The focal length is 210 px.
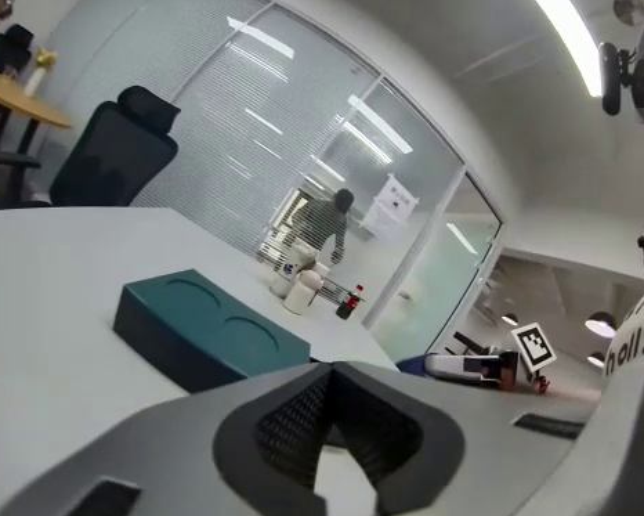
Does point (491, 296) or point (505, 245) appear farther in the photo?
point (491, 296)

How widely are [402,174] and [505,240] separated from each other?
1.617 metres

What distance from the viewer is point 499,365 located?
0.700 ft

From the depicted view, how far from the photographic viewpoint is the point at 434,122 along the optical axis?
1.455m

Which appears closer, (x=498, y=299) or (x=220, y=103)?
(x=220, y=103)

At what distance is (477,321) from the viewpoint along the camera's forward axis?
11.681 feet

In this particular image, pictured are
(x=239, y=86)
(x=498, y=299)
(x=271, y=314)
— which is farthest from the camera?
(x=498, y=299)

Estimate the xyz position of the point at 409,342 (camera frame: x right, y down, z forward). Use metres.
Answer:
(0.887, 0.857, 1.930)

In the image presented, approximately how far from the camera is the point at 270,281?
0.754 m

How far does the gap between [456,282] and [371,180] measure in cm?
141.7

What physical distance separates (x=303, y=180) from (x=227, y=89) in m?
0.849

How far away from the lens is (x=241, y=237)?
1.356 metres

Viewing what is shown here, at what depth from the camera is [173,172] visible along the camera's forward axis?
116.4cm

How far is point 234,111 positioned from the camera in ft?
3.840

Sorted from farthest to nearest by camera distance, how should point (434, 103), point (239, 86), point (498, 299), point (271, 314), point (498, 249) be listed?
point (498, 299), point (498, 249), point (434, 103), point (239, 86), point (271, 314)

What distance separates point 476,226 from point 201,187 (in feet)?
8.206

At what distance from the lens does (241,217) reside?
1.332 meters

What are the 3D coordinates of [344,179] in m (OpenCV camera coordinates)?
(0.162, -0.564, 1.428)

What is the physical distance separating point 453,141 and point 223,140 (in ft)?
6.265

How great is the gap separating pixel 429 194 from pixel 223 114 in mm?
1691

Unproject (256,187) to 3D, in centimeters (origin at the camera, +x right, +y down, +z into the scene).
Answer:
(-43.7, -47.0, 131.4)

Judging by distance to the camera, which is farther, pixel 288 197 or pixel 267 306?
pixel 288 197

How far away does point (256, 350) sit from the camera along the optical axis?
0.770 feet
